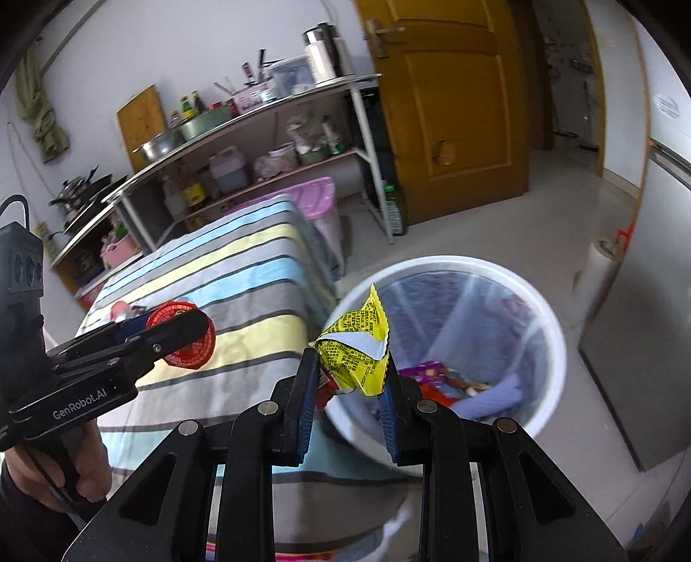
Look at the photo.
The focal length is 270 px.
the crumpled yellow snack wrapper seen at (356,350) vs the white waste bin seen at (555,342) nearer: the crumpled yellow snack wrapper
farther item, the surface at (136,236) vs the surface at (426,208): the surface at (426,208)
the surface at (377,67) depth from viewpoint: 75 centimeters
